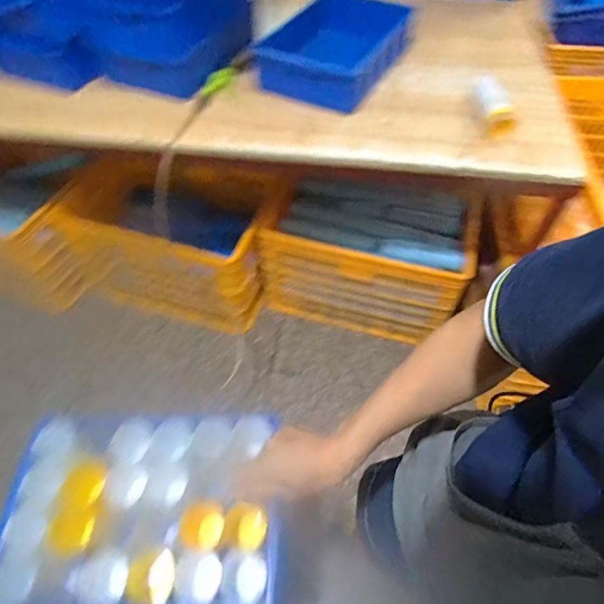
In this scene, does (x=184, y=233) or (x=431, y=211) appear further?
(x=184, y=233)

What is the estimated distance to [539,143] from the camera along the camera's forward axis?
0.96 meters

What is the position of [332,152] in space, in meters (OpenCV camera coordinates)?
(0.067, -0.326, 0.963)

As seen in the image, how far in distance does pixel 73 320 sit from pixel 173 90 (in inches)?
34.46

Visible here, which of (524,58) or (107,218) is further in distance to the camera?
(107,218)

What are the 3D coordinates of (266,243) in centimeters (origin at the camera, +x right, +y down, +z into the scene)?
(-10.6, -17.7, 132.8)

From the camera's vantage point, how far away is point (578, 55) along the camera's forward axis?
3.882 feet

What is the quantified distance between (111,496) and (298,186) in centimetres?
110.2

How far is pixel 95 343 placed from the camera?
1561mm

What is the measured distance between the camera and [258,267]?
1422 millimetres

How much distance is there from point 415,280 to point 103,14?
1024mm

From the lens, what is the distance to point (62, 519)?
2.112 feet

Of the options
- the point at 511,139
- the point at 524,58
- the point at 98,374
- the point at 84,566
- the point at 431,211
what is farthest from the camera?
the point at 98,374

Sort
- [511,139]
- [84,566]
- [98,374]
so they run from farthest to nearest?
[98,374]
[511,139]
[84,566]

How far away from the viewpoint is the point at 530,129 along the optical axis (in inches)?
38.22

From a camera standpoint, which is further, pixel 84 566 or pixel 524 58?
pixel 524 58

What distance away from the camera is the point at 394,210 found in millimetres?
1411

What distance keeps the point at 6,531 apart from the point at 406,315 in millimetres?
1131

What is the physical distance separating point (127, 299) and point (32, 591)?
1103 millimetres

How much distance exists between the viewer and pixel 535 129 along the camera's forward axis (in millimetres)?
981

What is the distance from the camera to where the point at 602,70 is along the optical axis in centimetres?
121.1

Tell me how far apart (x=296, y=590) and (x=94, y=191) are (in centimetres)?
143.5

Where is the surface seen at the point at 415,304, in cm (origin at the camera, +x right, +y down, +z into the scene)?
(35.6, 0.9, 138.3)
